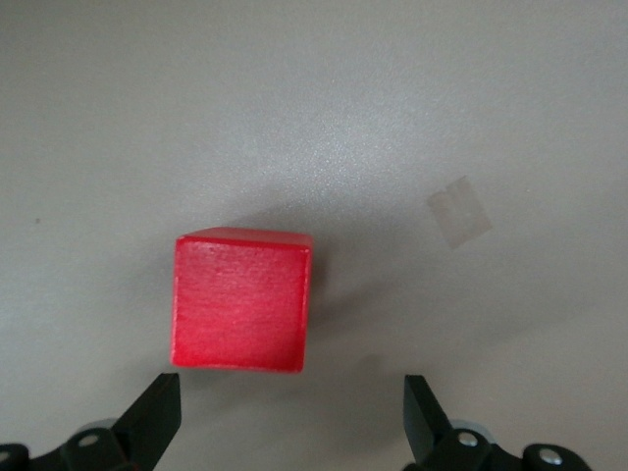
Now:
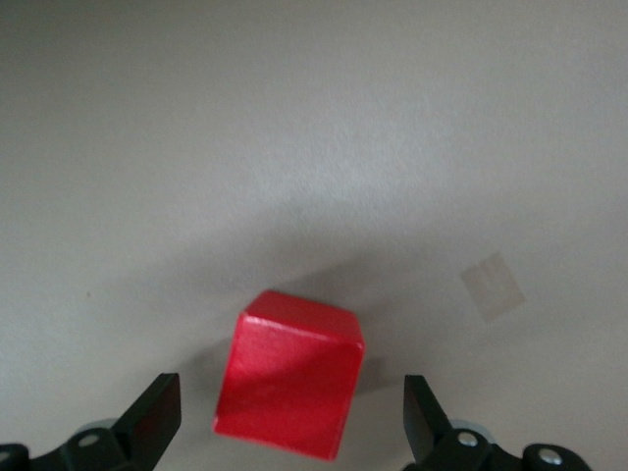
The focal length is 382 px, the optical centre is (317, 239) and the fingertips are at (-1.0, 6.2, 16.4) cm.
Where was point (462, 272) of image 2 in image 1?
[428, 196]
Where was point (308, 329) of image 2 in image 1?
[251, 245]
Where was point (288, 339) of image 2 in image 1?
[230, 256]
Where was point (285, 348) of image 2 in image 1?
[229, 266]
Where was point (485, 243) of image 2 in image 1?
[452, 169]
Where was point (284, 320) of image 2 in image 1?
[224, 240]
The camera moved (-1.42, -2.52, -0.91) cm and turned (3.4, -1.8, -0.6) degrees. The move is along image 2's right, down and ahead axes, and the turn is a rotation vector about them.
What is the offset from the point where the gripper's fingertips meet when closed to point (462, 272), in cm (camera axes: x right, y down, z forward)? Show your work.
Match in image 1: (428, 196)
Lens distortion: small
Corrected for the turn = (428, 196) rotated by (-3.4, 1.8, 0.6) degrees = (441, 220)
Shift in y = 220 - 272 = -52 px
Pixels from centre = 220 - 239 = -19 px
Depth = (focal length * move down - pixels from centre * move ahead) / shift = (382 * (-2.52) - (-19) * (-0.91)) / (-52) = (-962.64 - 17.29) / (-52) = -979.93 / (-52) = 18.8 cm
Right of the camera = (x - centre x) * depth / focal length = (462 - 317) * 18.8 / 382 = 7.1 cm
Down from the camera = (y - centre y) * depth / focal length = (272 - 239) * 18.8 / 382 = 1.6 cm
From the fingertips = (right, down, depth) - fingertips = (7.1, 1.6, 18.8) - (-1.0, 6.2, 16.4) = (8.1, -4.6, 2.4) cm
Between the fingers? no
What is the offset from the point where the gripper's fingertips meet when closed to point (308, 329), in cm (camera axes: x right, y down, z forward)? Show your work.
Match in image 1: (251, 245)
Lens distortion: small
Corrected for the turn = (251, 245) rotated by (-3.4, 1.8, 0.6) degrees = (263, 267)
Shift in y = 267 - 329 = -62 px
Pixels from centre = 267 - 239 = 28 px
Depth = (focal length * move down - pixels from centre * move ahead) / shift = (382 * (-2.52) - 28 * (-0.91)) / (-62) = (-962.64 - (-25.48)) / (-62) = -937.16 / (-62) = 15.1 cm
Right of the camera = (x - centre x) * depth / focal length = (308 - 317) * 15.1 / 382 = -0.4 cm
Down from the camera = (y - centre y) * depth / focal length = (329 - 239) * 15.1 / 382 = 3.6 cm
From the fingertips = (right, down, depth) - fingertips = (-0.4, 3.6, 15.1) - (-1.0, 6.2, 16.4) = (0.6, -2.6, -1.3) cm
Between the fingers? no
